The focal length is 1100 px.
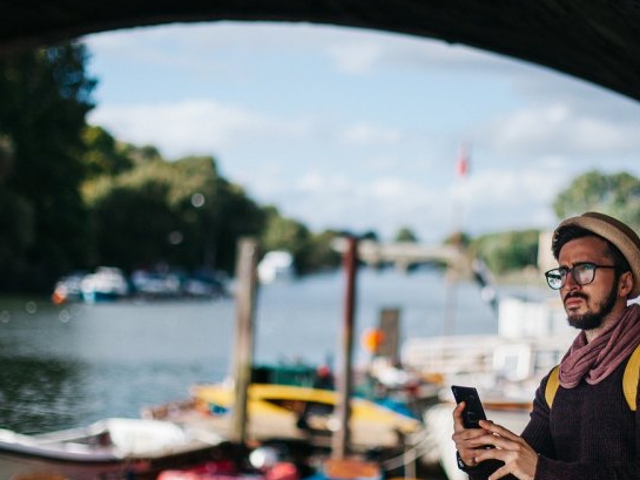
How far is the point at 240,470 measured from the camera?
16.8m

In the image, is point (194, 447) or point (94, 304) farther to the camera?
point (94, 304)

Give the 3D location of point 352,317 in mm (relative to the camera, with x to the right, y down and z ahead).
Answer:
(595, 1401, 19916)

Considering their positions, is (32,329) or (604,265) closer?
(604,265)

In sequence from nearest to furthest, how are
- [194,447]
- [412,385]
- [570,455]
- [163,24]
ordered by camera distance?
[570,455], [163,24], [194,447], [412,385]

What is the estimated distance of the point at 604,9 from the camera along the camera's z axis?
10.9ft

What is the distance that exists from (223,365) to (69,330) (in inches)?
368

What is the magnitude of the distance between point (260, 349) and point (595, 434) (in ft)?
165

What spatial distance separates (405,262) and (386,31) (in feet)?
226

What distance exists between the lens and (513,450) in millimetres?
2392

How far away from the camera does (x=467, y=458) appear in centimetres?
246

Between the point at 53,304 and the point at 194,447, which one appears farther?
the point at 53,304

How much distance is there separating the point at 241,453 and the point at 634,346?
52.0 feet

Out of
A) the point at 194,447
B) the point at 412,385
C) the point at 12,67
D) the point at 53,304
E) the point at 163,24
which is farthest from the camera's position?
the point at 53,304

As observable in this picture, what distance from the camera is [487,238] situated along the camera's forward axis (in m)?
28.5

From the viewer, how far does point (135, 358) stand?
128 feet

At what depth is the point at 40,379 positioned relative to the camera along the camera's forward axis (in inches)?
1202

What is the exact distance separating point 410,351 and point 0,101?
28.8 meters

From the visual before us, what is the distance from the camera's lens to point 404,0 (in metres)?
4.42

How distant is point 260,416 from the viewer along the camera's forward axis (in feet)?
65.1

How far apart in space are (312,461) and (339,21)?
1462 centimetres

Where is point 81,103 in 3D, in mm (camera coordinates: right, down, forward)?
(-12446, -7116, 57667)

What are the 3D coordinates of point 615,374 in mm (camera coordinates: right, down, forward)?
(636, 290, 2357)
